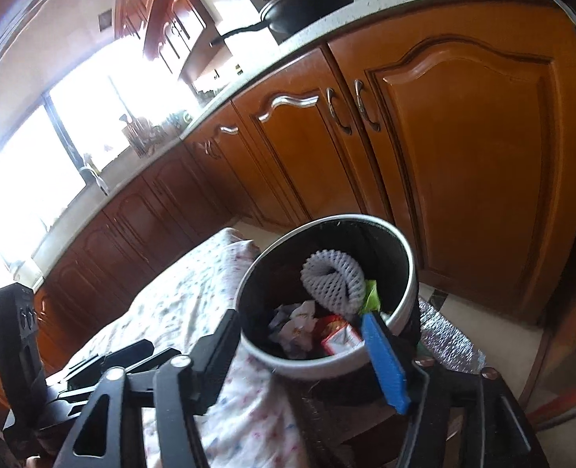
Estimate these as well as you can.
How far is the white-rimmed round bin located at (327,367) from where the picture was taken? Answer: About 16.3cm
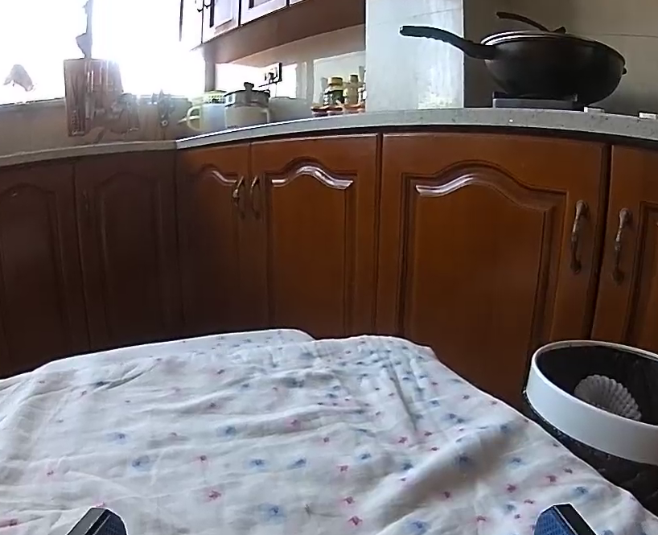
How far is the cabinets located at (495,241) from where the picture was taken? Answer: About 79.9cm
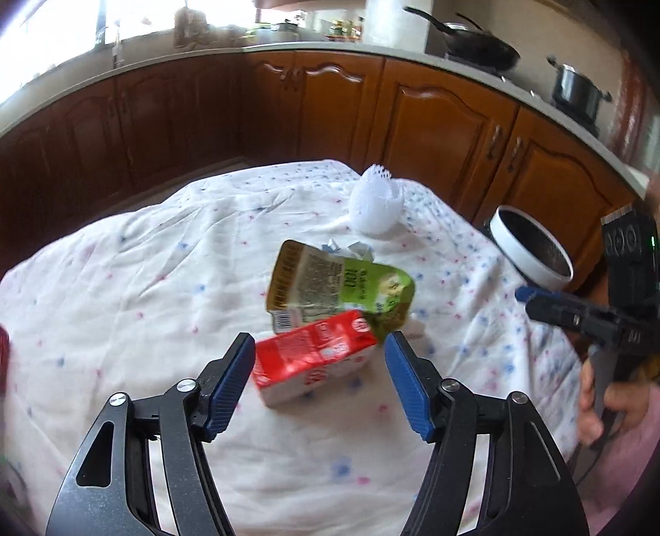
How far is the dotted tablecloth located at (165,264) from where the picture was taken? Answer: About 24.1cm
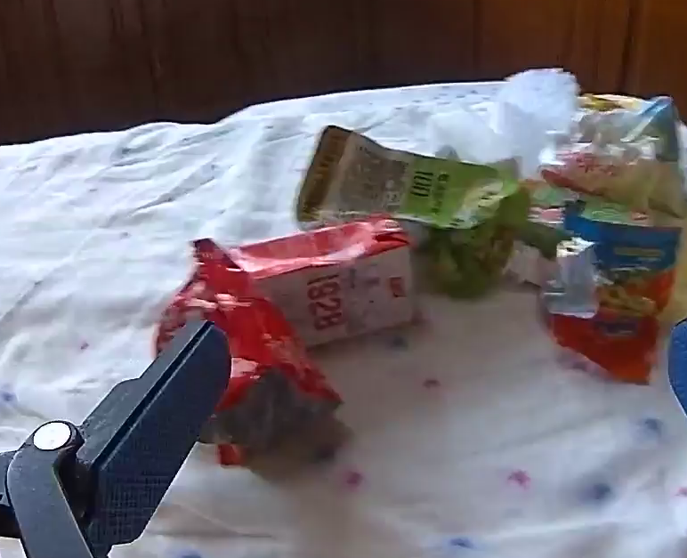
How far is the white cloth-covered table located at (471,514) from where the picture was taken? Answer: About 18.4cm
